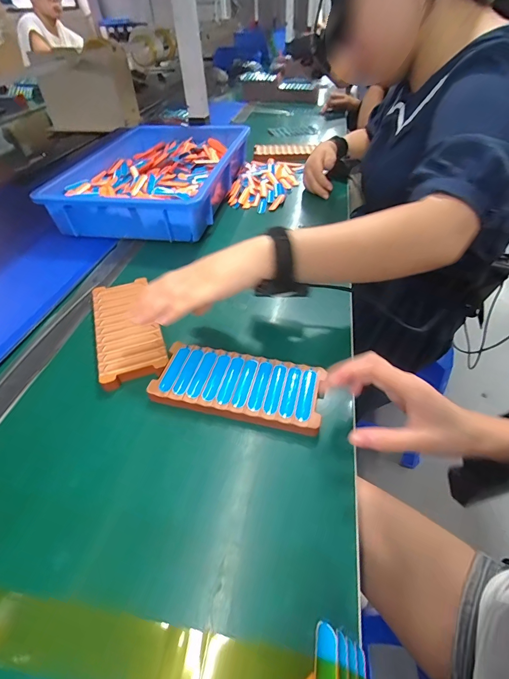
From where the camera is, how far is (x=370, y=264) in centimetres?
37.0

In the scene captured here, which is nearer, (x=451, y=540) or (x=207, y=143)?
(x=451, y=540)

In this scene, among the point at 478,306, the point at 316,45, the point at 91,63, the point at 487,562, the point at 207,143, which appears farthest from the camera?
the point at 91,63

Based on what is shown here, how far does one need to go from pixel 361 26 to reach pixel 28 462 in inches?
29.09

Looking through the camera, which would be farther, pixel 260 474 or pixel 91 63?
pixel 91 63

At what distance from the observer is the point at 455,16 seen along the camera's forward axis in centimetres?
48.6

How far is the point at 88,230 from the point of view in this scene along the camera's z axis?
58.5cm

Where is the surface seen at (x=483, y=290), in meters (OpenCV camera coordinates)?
(0.447, -0.095, 0.663)

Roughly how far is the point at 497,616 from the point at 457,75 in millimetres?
626

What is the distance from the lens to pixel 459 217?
365 millimetres

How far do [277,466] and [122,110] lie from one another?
130.4 centimetres

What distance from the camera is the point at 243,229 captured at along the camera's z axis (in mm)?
641

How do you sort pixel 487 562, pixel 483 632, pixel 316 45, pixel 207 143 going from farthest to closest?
pixel 207 143 → pixel 316 45 → pixel 487 562 → pixel 483 632

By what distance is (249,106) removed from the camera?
1.277 metres

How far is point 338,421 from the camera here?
333mm

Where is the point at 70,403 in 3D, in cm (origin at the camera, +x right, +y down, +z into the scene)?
(-19.0, 6.7, 35.0)

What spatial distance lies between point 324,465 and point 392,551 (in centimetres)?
23.2

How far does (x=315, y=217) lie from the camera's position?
2.290 ft

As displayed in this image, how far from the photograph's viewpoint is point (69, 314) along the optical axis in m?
0.454

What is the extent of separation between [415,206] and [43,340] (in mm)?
459

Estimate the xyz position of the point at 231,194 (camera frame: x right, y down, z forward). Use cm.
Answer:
(-4.7, -30.0, 70.0)

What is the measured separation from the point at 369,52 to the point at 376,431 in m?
0.647
